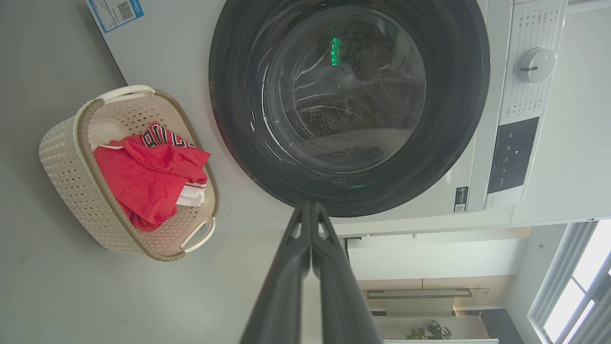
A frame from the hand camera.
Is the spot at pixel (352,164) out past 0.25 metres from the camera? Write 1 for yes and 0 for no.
1
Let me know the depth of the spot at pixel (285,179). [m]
about 0.427 metres
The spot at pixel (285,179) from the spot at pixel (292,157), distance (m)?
about 0.043 metres
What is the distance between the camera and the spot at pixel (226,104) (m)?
about 0.387 metres
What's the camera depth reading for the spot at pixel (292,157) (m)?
about 0.435 metres
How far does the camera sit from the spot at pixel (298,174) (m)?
about 0.430 metres
